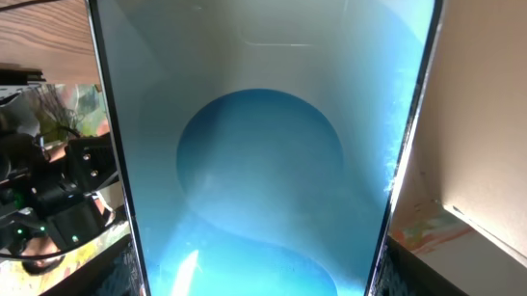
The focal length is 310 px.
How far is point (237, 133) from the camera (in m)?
0.074
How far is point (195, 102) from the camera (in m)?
0.071
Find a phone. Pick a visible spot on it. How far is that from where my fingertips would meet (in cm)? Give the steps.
Where the fingertips would meet: at (257, 249), depth ≈ 9.5 cm
Phone: at (263, 59), depth ≈ 6.6 cm
Ahead = object depth - fingertip depth = 6.6 - 9.5 = -2.9 cm
Right of the fingertips ≈ 0.2 cm
Down from the fingertips ≈ -5.1 cm
Straight-line distance = sqrt(ahead^2 + right^2 + down^2) = sqrt((-2.9)^2 + 0.2^2 + (-5.1)^2) = 5.9 cm
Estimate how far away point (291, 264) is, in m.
0.090
